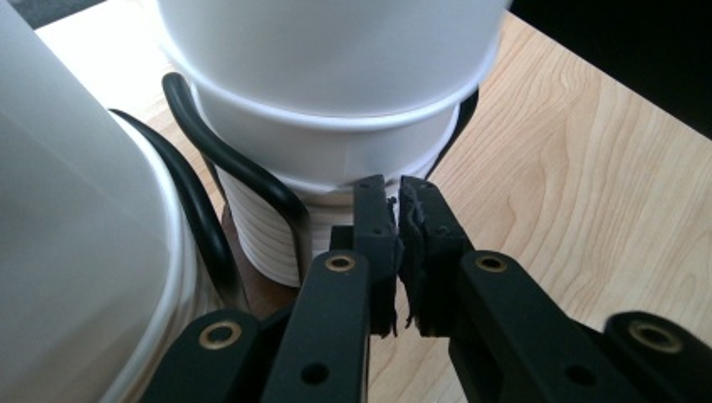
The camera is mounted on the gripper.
Determine whether the spot at 692,89 is positioned farther from the camera than the spot at 618,133.
[A] No [B] Yes
=> B
Please tell me the depth of the spot at 400,84 as seen from the camera.
[A] 4.5in [B] 6.4in [C] 3.1in [D] 9.2in
=> C
Work out which of the spot at 230,22 and the spot at 198,168 is closer to the camera.
[A] the spot at 198,168 [B] the spot at 230,22
=> B
Tell me if the spot at 252,296 is beyond 20in from the camera.
[A] No [B] Yes
=> A
what is distance of the spot at 489,126 to the camera
[A] 18.7in [B] 7.2in [C] 11.6in [D] 4.4in
=> C
Estimate the true distance between the spot at 252,296 and the spot at 618,133.
[A] 7.2in [B] 12.8in [C] 4.0in
=> B
